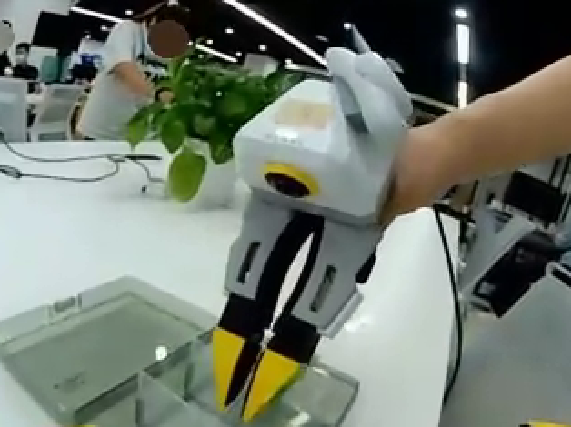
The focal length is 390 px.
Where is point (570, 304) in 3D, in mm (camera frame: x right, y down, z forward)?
(273, 79, 286)

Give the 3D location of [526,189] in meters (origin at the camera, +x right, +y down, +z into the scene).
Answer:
(2.043, -0.263, 2.813)

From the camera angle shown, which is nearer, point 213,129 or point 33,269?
point 33,269

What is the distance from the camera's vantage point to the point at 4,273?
32.6 centimetres

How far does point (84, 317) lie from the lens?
0.276 metres

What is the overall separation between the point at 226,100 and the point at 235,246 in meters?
0.505

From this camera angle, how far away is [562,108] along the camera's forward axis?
0.212 metres

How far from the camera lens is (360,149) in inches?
6.57

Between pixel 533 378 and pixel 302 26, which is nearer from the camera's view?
pixel 533 378

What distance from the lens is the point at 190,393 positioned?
25.3cm

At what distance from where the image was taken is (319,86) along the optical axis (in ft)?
0.573

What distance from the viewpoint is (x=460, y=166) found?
23.8 cm

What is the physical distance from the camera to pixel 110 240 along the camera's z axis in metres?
0.481

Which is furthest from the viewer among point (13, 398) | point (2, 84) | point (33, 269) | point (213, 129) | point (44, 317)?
point (2, 84)

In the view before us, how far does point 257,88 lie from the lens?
67.7 cm

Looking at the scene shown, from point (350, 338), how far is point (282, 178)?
0.283 meters

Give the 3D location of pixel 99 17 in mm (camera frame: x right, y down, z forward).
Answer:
(-2706, -2930, 4579)

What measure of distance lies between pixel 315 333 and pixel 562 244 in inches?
93.01

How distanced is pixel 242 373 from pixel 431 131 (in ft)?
0.631

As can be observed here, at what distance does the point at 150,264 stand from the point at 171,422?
0.277m

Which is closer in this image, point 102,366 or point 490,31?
point 102,366

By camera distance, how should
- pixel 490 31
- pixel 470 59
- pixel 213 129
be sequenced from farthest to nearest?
1. pixel 470 59
2. pixel 490 31
3. pixel 213 129

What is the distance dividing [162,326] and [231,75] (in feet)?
1.767
